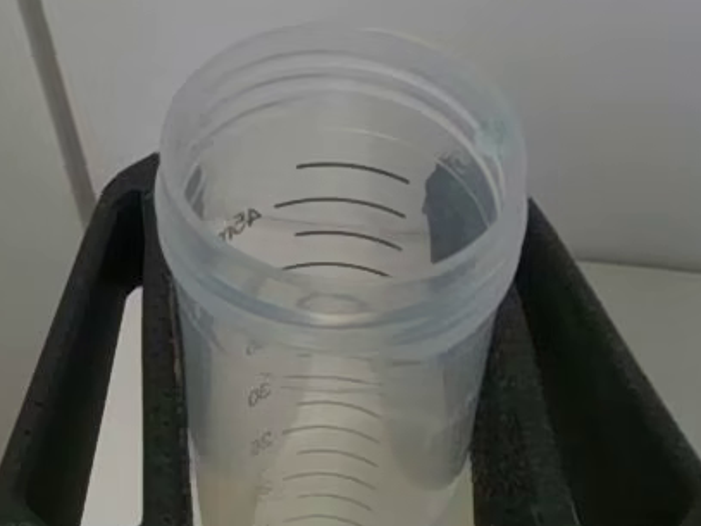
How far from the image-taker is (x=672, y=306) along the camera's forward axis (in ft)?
1.103

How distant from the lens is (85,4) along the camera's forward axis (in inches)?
11.94

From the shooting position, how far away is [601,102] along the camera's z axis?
0.304 m

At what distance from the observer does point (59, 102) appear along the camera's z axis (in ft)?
1.118

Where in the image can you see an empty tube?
(329,373)

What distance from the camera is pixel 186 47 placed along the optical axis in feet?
1.016

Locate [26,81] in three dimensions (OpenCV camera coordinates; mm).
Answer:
(-101, -56, 334)

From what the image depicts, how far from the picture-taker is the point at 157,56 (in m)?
0.313

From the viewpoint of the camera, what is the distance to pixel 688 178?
320 mm

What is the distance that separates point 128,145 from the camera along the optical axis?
1.127 feet
